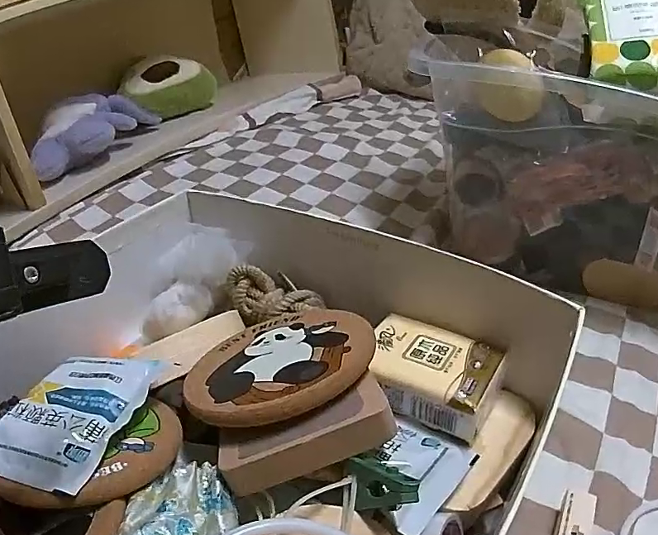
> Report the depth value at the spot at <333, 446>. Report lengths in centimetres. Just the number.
19.1
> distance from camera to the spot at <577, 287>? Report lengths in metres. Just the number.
0.441
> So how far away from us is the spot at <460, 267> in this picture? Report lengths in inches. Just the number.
10.2
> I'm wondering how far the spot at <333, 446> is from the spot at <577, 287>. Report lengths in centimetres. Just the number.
34.6
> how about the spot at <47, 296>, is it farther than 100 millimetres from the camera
yes
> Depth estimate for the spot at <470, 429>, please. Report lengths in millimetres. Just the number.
225
